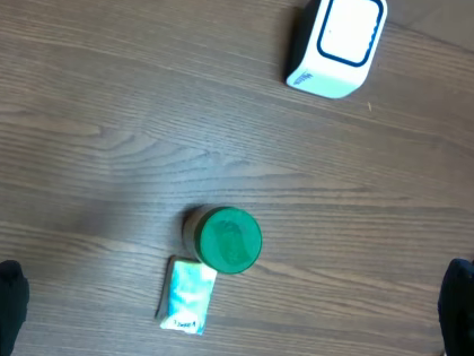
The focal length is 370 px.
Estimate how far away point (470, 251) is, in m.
0.553
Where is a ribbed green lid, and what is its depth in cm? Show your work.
Pixel: (227, 236)
Endpoints: (194, 240), (261, 240)
Size in pixels = 261 - 194 = 67 px
True size: about 6.9 cm
Depth = focal length * true size / size in pixels = 370 * 6.9 / 67 = 38.1 cm
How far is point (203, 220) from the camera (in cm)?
37.1
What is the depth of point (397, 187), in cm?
53.0
